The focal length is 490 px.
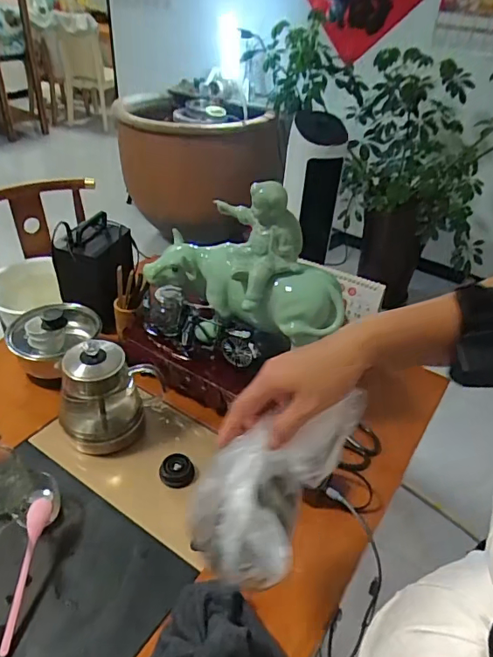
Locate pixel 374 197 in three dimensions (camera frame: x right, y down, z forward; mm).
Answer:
(693, -711, 2648)

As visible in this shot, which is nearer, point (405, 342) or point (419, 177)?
point (405, 342)

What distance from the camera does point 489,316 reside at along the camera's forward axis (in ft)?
1.364

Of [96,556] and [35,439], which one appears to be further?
[35,439]

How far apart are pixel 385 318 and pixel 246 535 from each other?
0.230 m

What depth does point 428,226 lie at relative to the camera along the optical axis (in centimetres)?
234.5

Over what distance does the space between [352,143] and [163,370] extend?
216.8cm

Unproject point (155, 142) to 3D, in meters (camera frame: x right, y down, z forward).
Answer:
(-0.507, -1.030, 2.716)

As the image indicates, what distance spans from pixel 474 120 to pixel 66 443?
253.6 centimetres

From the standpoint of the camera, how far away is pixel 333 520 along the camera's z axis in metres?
0.721

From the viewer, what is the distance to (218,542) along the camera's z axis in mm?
432

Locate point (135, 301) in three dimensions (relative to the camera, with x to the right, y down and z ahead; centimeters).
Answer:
(-23.3, -5.6, 103.2)

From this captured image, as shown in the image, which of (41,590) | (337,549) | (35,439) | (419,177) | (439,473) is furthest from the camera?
(419,177)

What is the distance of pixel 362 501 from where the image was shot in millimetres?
746

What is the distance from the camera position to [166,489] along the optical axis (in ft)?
2.447

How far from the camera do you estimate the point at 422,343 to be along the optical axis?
1.396ft

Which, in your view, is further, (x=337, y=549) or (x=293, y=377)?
(x=337, y=549)

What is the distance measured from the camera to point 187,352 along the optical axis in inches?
33.96

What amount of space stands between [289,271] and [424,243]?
1912 mm

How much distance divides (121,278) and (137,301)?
0.452 ft

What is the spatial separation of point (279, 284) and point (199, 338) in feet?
0.641

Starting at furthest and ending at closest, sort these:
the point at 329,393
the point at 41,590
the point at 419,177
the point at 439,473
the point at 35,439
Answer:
the point at 419,177 > the point at 439,473 > the point at 35,439 > the point at 41,590 > the point at 329,393

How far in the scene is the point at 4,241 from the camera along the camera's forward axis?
5.041ft
